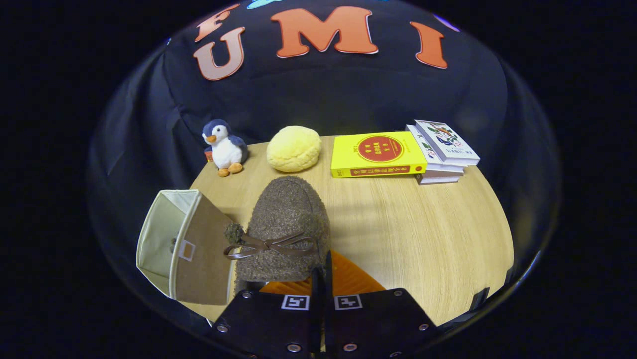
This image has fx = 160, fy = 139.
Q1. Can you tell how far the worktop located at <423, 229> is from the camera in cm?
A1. about 31.1 cm

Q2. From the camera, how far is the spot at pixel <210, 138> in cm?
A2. about 41.9 cm

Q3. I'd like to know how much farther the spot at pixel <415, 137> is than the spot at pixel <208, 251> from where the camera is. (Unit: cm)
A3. about 20.3 cm

